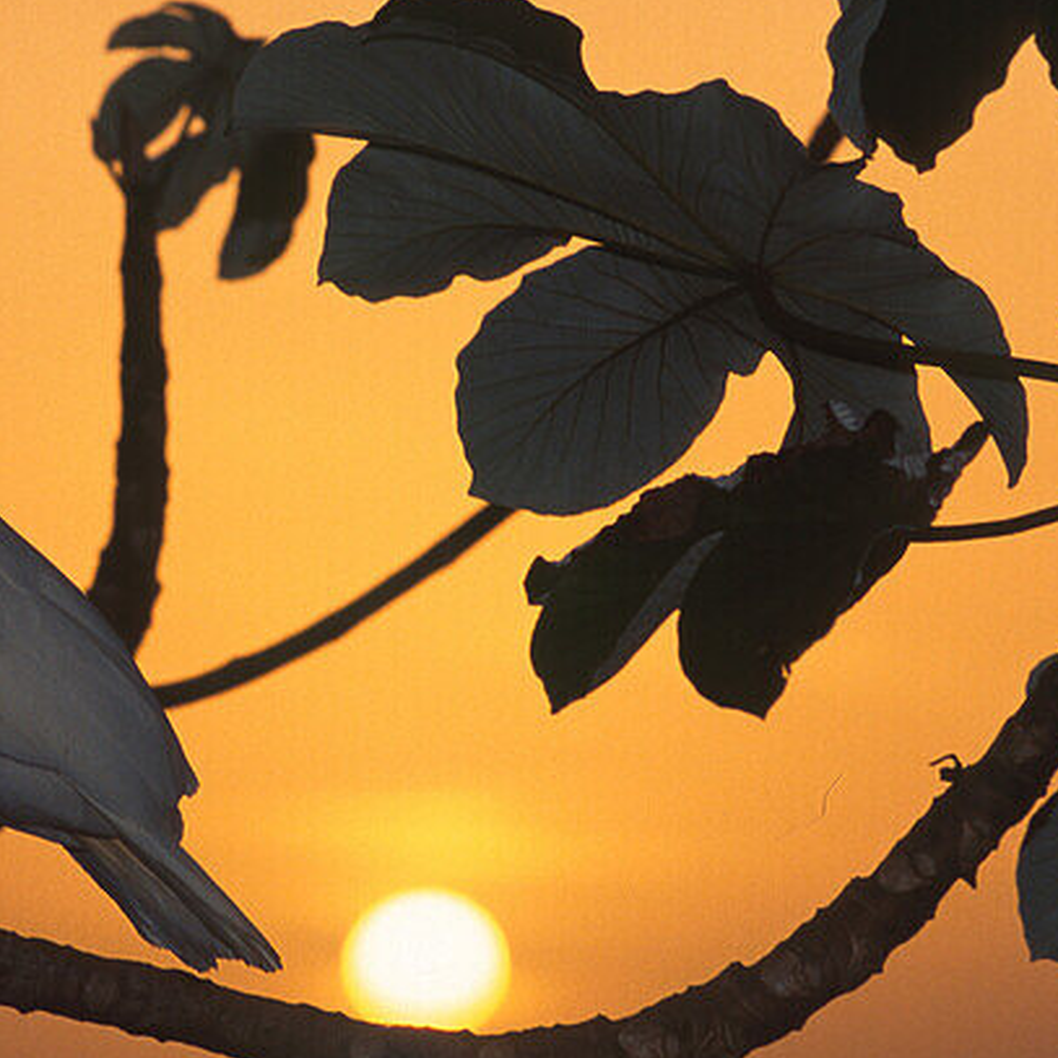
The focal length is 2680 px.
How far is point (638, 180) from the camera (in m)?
0.94
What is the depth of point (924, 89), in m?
0.89
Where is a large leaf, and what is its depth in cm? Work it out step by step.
Position in the image: (645, 269)
Edge pixels: (245, 74), (1022, 440)
Apparent span = sqrt((1022 - 245)^2 + (440 - 74)^2) = 859 px
Real span ≈ 31.0 cm
Depth = focal length * real span / apparent span = 2680 * 31.0 / 859 = 96.7 cm
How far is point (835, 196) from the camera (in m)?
0.94
